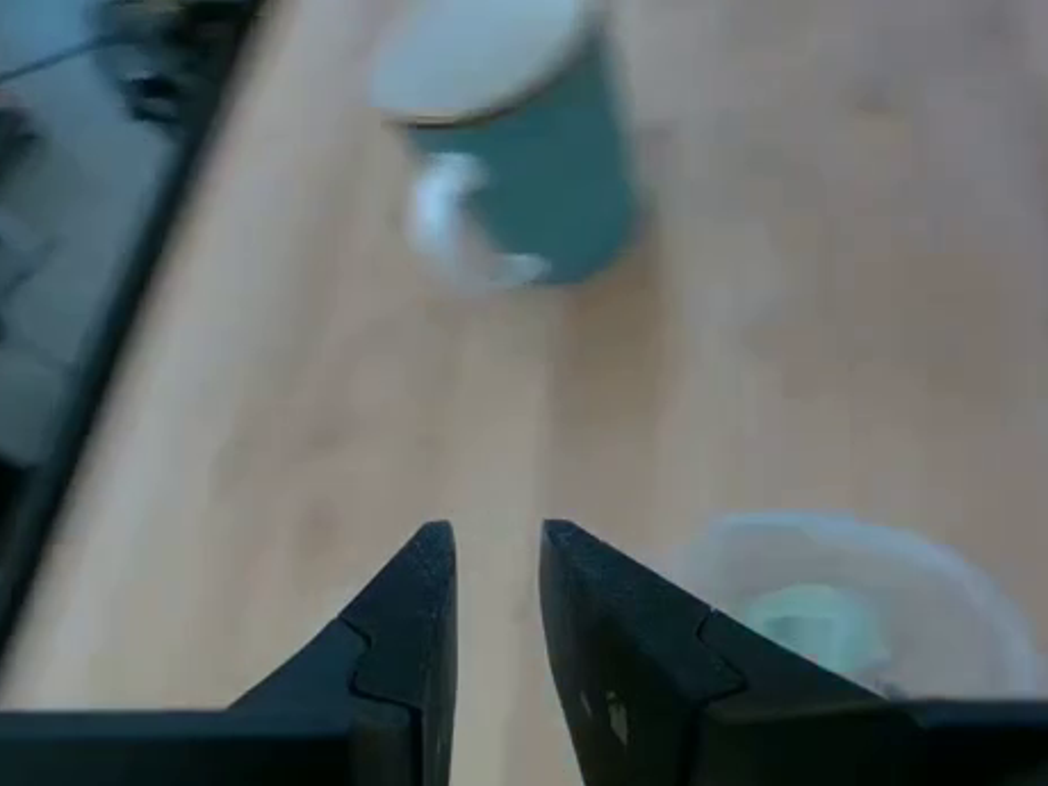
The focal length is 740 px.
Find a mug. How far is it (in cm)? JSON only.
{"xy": [495, 92], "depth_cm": 26.2}
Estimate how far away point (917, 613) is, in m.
0.235
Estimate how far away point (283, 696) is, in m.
0.060
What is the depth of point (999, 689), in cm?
21.6
